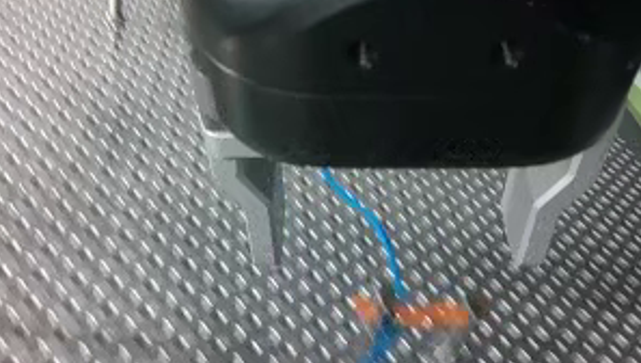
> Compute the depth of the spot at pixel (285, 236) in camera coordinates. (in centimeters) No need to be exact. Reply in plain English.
The z-distance from the camera to the spot at pixel (285, 236) is 45 cm.
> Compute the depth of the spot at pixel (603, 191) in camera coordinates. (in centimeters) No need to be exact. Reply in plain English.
The z-distance from the camera to the spot at pixel (603, 191) is 59 cm.
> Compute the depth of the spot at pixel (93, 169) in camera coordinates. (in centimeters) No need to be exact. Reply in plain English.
The z-distance from the camera to the spot at pixel (93, 169) is 47 cm.
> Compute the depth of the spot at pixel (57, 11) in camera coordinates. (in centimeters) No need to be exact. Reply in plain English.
The z-distance from the camera to the spot at pixel (57, 11) is 63 cm.
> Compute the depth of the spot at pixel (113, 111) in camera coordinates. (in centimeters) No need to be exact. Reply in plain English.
The z-distance from the camera to the spot at pixel (113, 111) is 53 cm.
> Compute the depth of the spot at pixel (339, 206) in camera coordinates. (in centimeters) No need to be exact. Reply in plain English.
The z-distance from the camera to the spot at pixel (339, 206) is 49 cm.
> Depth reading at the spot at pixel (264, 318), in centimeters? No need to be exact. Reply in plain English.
The spot at pixel (264, 318) sits 39 cm from the camera.
